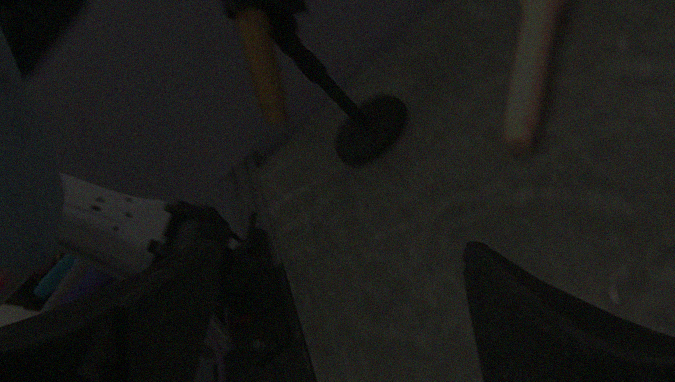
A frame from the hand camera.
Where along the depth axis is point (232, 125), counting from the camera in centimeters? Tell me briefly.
Close to 78.2 centimetres.
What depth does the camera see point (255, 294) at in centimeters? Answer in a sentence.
The camera is 56.4 centimetres from point (255, 294).
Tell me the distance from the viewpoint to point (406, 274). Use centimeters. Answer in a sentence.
The depth is 46.2 centimetres.
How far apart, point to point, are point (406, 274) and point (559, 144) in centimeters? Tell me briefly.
About 18.7 centimetres, straight-line.
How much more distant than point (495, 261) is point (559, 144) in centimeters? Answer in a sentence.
I'd say 31.3 centimetres.
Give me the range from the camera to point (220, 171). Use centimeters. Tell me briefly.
Estimated at 82.3 centimetres.
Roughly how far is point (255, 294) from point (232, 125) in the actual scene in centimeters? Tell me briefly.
Approximately 32.4 centimetres.
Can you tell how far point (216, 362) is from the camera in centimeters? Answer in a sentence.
I'd estimate 54.6 centimetres.
